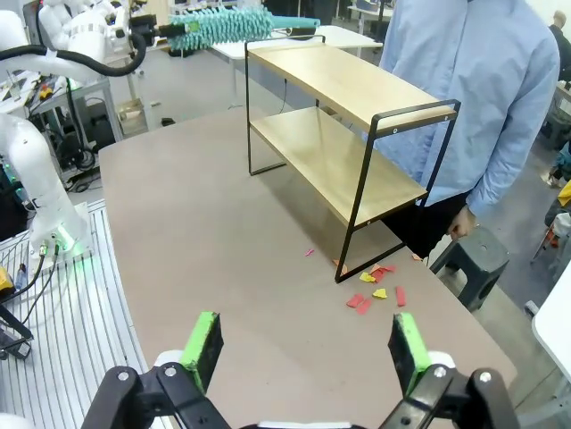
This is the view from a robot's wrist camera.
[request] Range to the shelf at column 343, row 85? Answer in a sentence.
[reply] The range from the camera to the shelf at column 343, row 85 is 19.5 in.
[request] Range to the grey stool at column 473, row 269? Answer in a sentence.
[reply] The range from the camera to the grey stool at column 473, row 269 is 47.6 in.
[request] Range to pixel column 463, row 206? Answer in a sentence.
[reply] The range from the camera to pixel column 463, row 206 is 31.0 in.
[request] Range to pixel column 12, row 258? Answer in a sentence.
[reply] The range from the camera to pixel column 12, row 258 is 30.8 in.
